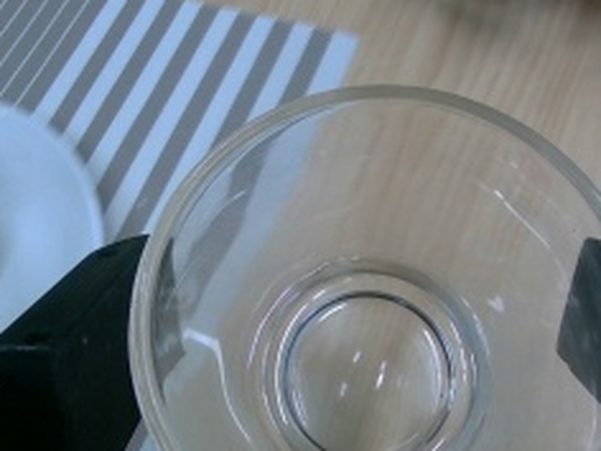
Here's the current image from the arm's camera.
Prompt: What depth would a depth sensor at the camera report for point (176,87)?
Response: 30.0 cm

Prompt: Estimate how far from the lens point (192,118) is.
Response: 29.1 cm

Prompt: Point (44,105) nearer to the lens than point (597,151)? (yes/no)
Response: No

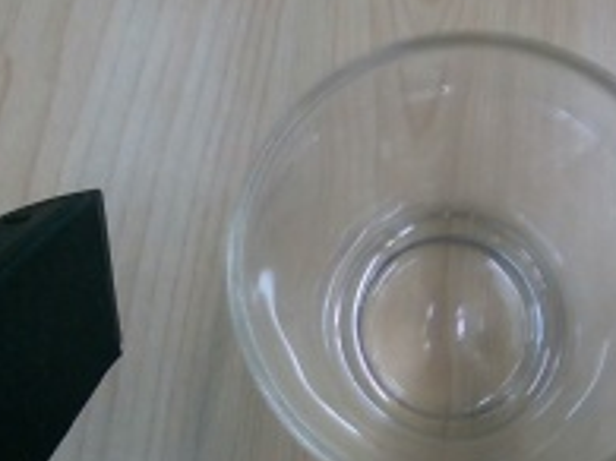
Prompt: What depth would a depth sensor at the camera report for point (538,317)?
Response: 17.7 cm

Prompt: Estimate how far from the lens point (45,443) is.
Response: 8.0 cm

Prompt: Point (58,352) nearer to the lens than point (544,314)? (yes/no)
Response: Yes

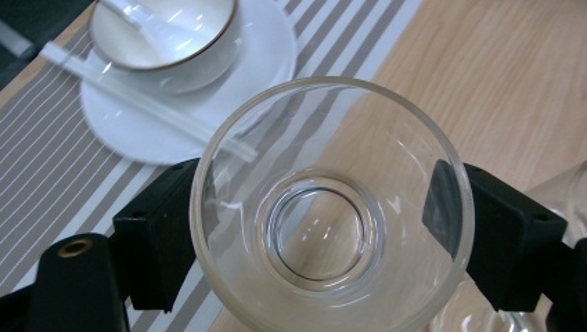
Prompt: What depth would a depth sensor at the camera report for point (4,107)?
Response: 30.0 cm

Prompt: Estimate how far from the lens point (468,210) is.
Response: 7.8 cm

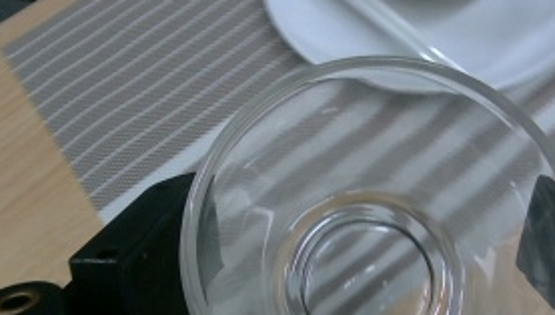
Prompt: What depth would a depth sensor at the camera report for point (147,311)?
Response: 7.4 cm

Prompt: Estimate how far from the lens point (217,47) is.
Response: 28.4 cm

